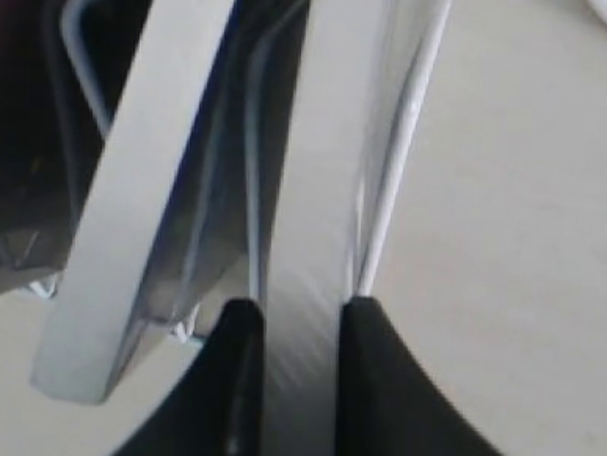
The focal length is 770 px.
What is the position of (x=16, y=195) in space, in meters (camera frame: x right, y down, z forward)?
(-0.057, -0.007, 0.154)

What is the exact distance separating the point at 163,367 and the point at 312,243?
236mm

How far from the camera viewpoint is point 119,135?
0.113 metres

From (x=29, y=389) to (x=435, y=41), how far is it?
0.223 m

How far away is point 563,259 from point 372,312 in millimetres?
213

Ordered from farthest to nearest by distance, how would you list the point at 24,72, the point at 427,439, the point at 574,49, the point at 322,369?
the point at 574,49
the point at 24,72
the point at 322,369
the point at 427,439

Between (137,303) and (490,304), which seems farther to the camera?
(490,304)

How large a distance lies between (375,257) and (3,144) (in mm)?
197

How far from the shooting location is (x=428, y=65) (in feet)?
1.024

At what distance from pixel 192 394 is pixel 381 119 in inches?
9.18

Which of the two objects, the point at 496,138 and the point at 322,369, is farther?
the point at 496,138

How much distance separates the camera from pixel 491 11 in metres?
0.309

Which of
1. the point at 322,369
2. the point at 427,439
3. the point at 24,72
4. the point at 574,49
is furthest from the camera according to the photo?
the point at 574,49

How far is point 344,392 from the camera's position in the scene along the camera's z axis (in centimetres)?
10.2

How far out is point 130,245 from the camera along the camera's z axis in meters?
0.114

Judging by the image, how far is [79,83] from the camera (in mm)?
153

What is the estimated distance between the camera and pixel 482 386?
0.313m

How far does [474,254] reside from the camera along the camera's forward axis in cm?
31.2

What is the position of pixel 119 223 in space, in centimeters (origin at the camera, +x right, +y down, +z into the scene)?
(-2.7, -0.1, 11.4)

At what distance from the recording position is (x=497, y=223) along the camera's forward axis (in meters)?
0.310

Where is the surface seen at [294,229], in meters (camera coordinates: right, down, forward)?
(-0.001, 0.000, 0.106)

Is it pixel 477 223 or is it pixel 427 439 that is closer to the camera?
pixel 427 439

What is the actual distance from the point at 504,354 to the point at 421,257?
0.049 meters
